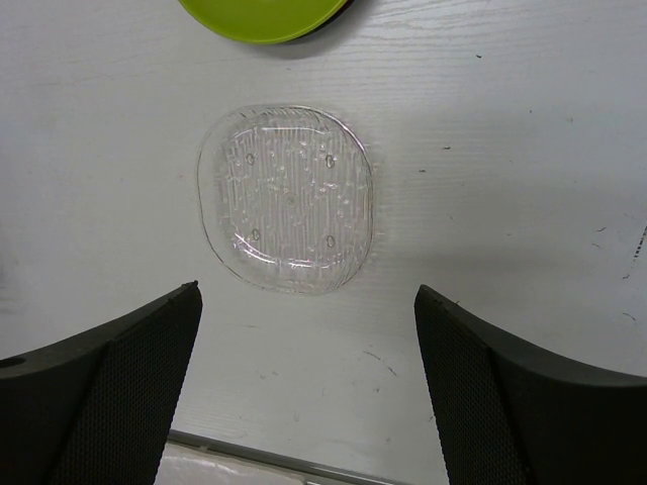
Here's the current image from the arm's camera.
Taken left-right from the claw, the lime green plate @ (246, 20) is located two inches to the left.
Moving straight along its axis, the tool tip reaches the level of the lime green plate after eight inches.
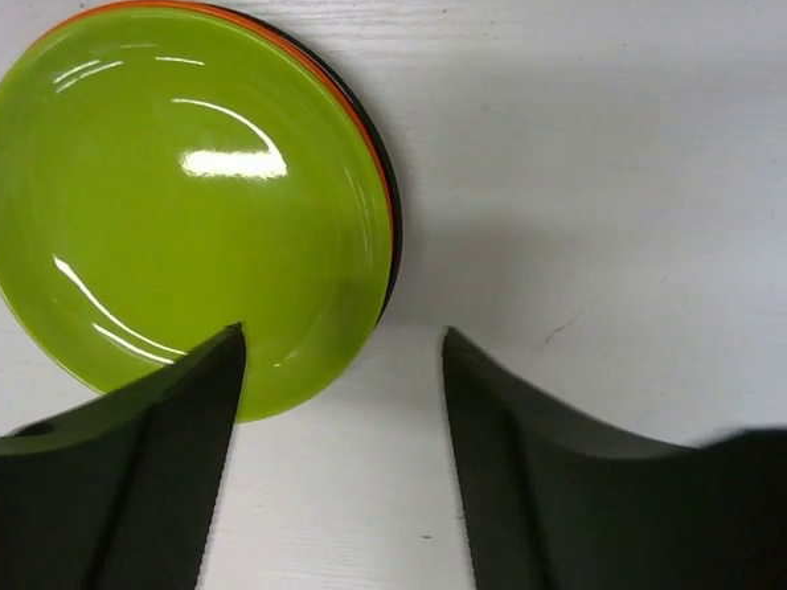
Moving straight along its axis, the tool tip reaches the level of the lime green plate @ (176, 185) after three inches.
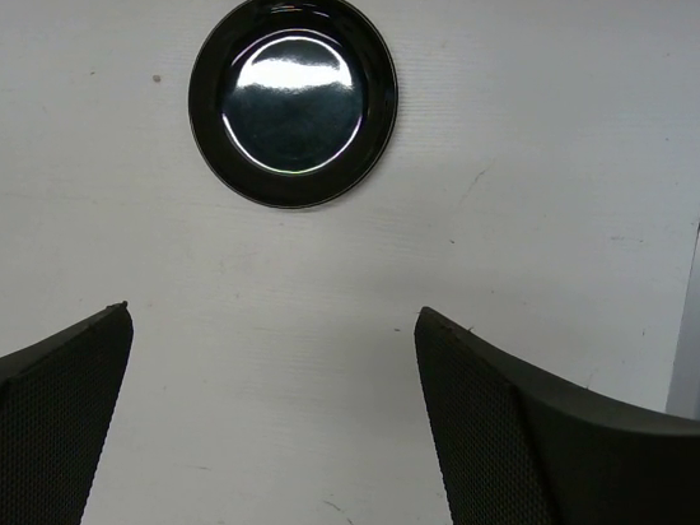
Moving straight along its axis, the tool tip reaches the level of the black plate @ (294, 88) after nine inches.
